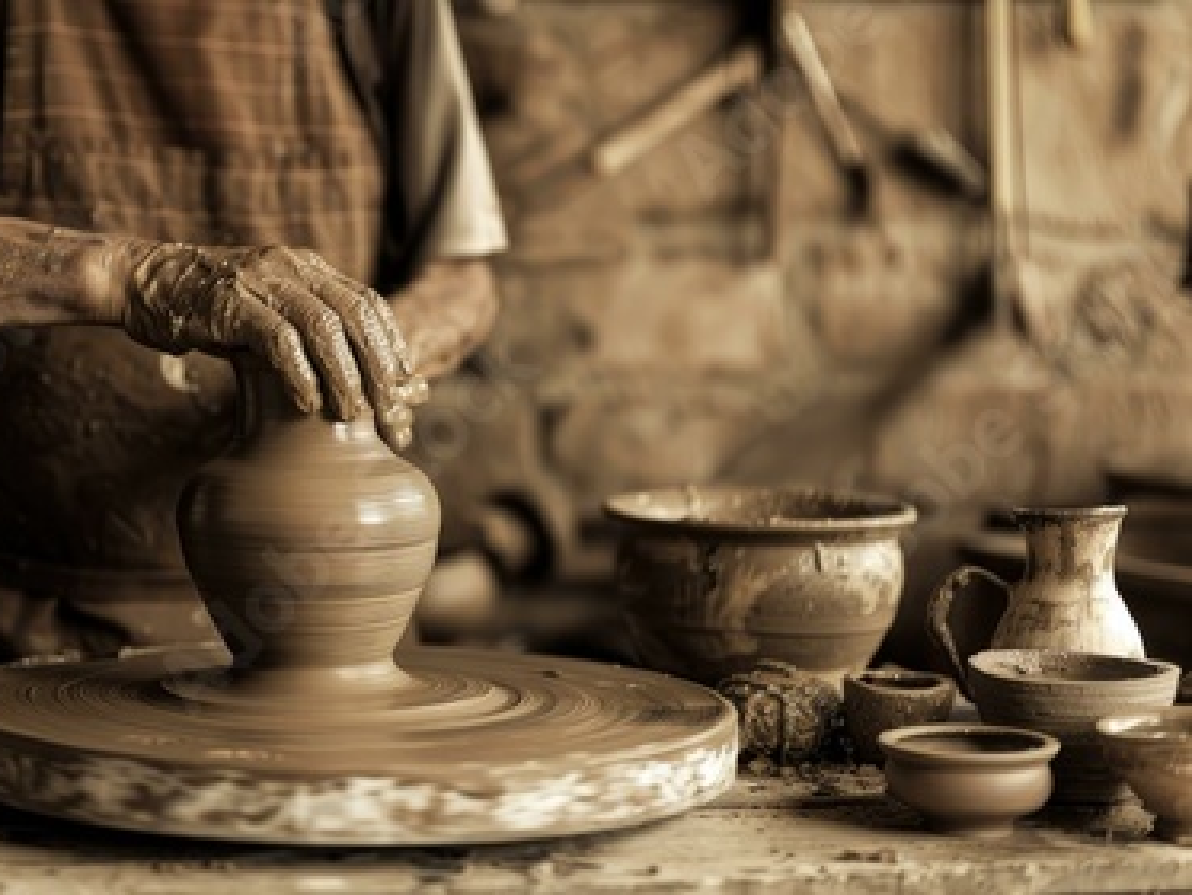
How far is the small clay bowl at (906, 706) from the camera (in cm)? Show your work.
Endpoints: (842, 708), (954, 708)
Real size: about 5.3 cm
Size in pixels = 954 - 842 = 112 px
Focal length: about 3510 px
Distance = focal length * real size / size in pixels = 3510 * 5.3 / 112 = 166.1 cm
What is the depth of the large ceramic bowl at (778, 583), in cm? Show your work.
Endpoints: (615, 583), (903, 583)
Real size: about 14.6 cm
Size in pixels = 903 - 615 = 288 px
Distance = focal length * real size / size in pixels = 3510 * 14.6 / 288 = 177.9 cm
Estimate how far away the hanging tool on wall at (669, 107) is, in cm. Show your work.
Endpoints: (589, 169), (762, 54)
Real size: about 15.1 cm
Size in pixels = sqrt((762 - 589)^2 + (169 - 54)^2) = 208 px
Distance = focal length * real size / size in pixels = 3510 * 15.1 / 208 = 254.8 cm
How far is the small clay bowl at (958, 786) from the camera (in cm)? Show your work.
Endpoints: (878, 747), (1060, 747)
Real size: about 7.9 cm
Size in pixels = 1060 - 878 = 182 px
Distance = focal length * real size / size in pixels = 3510 * 7.9 / 182 = 152.4 cm
